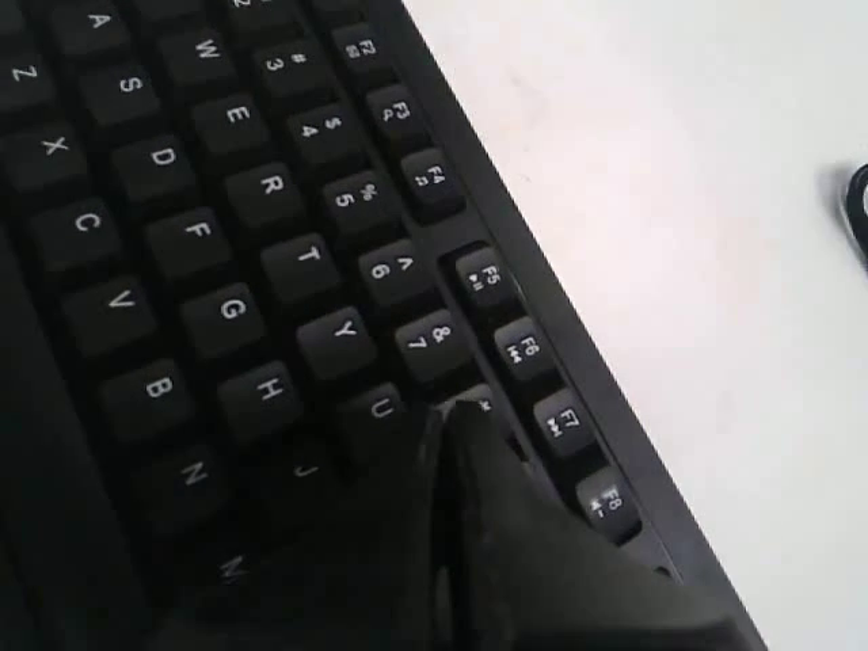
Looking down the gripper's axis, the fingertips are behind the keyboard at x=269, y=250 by 40 millimetres.
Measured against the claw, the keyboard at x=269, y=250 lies left.
